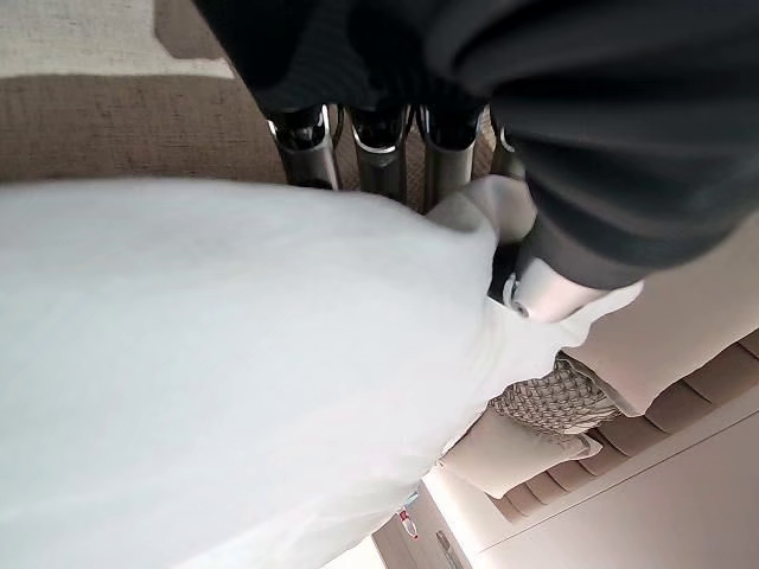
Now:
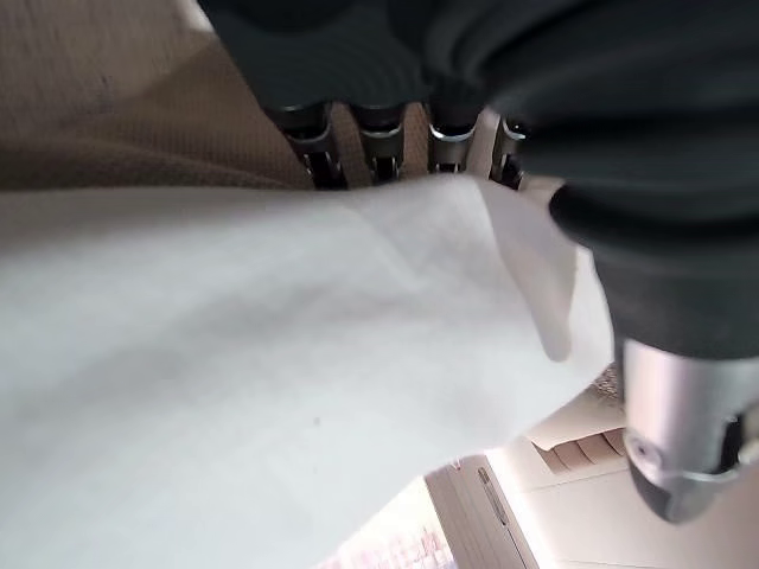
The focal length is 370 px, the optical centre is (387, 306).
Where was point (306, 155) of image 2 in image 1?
on the gripper
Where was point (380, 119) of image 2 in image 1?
on the gripper
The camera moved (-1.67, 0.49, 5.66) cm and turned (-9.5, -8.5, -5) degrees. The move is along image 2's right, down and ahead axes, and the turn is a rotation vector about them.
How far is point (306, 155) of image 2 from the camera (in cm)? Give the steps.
Match in image 1: it moves with the camera, so can't triangulate
Depth ≈ 11.9 cm
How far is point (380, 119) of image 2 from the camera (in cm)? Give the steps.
Match in image 1: it moves with the camera, so can't triangulate
Depth ≈ 10.4 cm
